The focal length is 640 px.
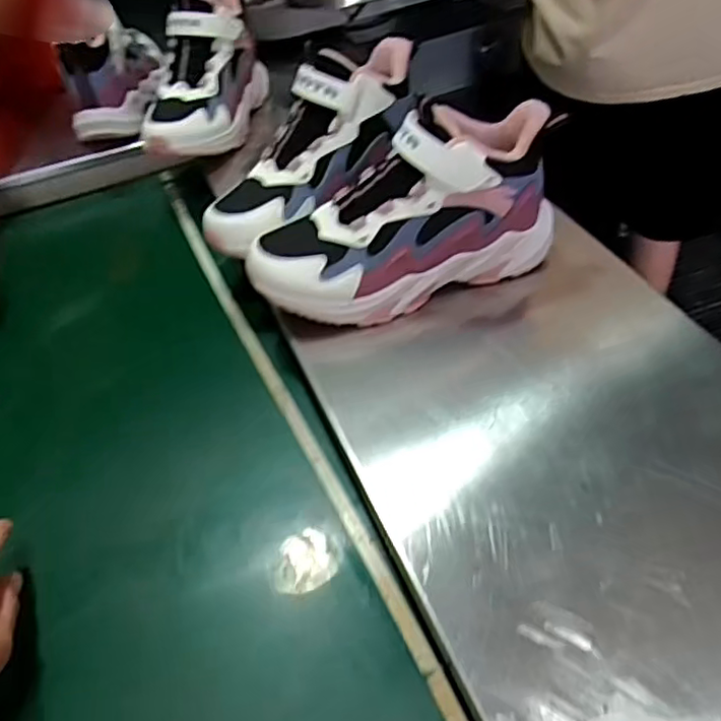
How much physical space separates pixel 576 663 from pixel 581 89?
2.492ft

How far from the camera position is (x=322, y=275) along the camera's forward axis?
1.676ft

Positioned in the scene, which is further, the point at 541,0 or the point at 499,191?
the point at 541,0

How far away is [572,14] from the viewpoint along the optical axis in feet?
2.695

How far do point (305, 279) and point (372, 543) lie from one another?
0.210 m

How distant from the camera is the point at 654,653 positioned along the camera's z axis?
13.57 inches

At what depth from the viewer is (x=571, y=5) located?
2.685ft

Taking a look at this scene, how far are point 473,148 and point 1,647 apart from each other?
0.437m

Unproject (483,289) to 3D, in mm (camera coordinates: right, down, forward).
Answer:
(107, -61, 559)

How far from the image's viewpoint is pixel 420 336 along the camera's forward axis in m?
0.552

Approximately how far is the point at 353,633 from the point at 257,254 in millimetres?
295

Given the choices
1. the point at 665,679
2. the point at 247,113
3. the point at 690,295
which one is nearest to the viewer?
the point at 665,679

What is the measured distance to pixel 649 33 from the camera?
77.0 cm

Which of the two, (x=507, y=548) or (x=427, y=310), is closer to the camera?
(x=507, y=548)

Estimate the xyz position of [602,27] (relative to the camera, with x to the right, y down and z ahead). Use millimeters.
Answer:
(301, -413, 798)

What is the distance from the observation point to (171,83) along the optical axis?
72.1 cm

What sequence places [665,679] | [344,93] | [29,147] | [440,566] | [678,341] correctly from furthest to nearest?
[29,147], [344,93], [678,341], [440,566], [665,679]

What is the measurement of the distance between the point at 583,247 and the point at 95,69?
0.586 m

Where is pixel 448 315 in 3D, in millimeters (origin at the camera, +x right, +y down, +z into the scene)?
(76, -39, 556)

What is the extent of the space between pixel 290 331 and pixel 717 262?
4.638 feet

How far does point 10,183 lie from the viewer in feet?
2.450

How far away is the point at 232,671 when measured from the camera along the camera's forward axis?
385mm

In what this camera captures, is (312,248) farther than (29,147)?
No
